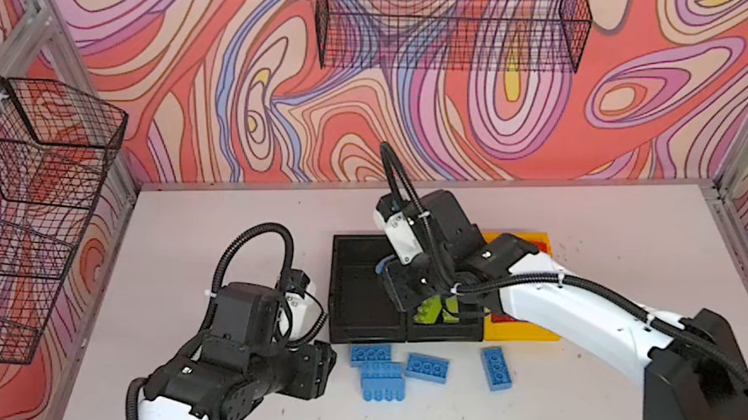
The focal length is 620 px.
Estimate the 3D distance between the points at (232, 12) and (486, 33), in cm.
41.9
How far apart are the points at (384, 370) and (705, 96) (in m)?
0.770
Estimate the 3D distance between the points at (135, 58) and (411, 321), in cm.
64.9
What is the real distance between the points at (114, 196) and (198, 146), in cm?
20.0
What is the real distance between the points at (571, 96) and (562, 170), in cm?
18.4
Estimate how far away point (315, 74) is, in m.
1.099
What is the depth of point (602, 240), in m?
1.163
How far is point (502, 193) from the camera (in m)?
1.281
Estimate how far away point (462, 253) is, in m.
0.718
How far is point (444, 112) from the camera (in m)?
1.168
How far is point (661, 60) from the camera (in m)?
1.076
